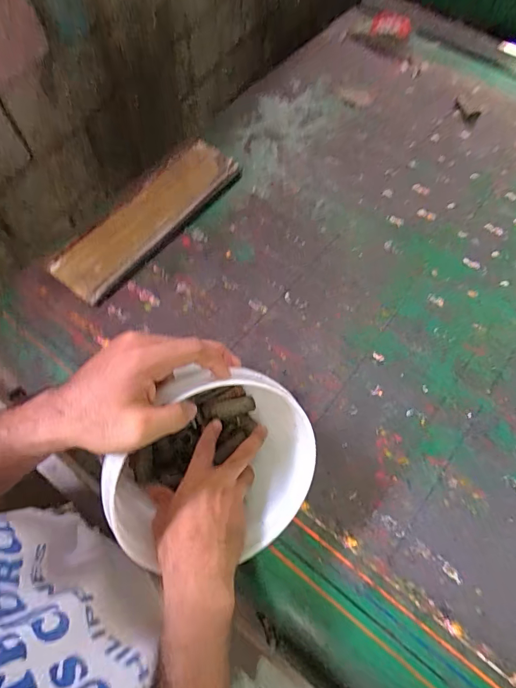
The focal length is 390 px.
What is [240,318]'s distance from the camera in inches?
25.43

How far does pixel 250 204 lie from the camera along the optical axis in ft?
2.451

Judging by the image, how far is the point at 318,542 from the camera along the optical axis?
51.3cm

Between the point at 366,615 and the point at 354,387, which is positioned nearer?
the point at 366,615

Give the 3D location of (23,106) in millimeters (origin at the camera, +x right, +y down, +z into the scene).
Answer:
(-620, -630, 1039)

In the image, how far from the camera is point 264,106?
839 millimetres

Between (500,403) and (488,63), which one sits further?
(488,63)

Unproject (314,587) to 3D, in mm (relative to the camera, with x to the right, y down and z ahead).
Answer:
(71, 307, 495)

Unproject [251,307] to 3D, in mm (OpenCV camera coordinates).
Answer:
(-11, -60, 654)

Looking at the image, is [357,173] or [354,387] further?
[357,173]

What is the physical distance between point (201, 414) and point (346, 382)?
0.235 m

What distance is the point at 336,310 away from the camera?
0.658 metres

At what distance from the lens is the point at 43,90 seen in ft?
3.283

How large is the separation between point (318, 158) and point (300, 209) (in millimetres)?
142

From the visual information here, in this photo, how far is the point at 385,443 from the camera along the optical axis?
56.9 centimetres

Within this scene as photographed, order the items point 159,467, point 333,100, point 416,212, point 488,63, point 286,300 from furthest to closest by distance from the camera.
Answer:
point 488,63 > point 333,100 > point 416,212 > point 286,300 > point 159,467

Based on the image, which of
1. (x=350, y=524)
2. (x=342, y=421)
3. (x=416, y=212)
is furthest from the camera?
(x=416, y=212)

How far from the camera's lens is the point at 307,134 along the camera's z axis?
82.1cm

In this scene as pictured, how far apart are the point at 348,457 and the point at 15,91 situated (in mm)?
1190

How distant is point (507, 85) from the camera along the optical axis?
2.910 feet

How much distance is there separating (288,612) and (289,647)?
34mm

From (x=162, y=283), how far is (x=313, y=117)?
19.41 inches

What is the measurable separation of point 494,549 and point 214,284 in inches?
21.89
